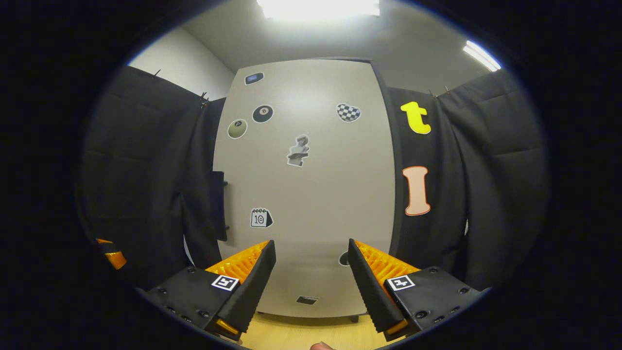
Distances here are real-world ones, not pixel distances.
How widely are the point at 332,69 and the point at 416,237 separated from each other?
0.894 meters

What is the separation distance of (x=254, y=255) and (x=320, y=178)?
0.181 m

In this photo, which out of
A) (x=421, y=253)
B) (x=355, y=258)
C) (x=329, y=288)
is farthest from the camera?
(x=421, y=253)

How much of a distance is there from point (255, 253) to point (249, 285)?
5.0cm

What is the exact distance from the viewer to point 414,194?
67.5cm

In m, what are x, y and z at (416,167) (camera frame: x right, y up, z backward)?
(0.568, 0.065, -0.697)

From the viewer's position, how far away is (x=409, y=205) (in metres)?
0.670

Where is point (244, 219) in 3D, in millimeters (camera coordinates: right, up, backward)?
(-127, -88, -260)

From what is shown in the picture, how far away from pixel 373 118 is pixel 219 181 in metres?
0.316

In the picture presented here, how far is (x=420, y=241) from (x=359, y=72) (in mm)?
884

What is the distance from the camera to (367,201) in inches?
10.16

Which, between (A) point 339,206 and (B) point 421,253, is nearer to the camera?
(A) point 339,206

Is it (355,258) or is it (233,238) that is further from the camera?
(233,238)

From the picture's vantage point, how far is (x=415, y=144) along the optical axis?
0.728 meters

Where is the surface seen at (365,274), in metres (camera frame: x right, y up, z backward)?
(0.038, -0.078, -0.085)

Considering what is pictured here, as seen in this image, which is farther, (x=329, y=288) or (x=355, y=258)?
(x=329, y=288)

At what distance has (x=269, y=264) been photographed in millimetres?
125

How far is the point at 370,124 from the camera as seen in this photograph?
0.272 m

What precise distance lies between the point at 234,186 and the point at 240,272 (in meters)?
0.216

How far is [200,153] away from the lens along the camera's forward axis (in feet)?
1.235

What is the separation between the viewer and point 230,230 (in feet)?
0.848

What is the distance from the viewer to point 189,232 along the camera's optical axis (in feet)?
0.917

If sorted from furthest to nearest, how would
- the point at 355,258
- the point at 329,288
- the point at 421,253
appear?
the point at 421,253, the point at 329,288, the point at 355,258
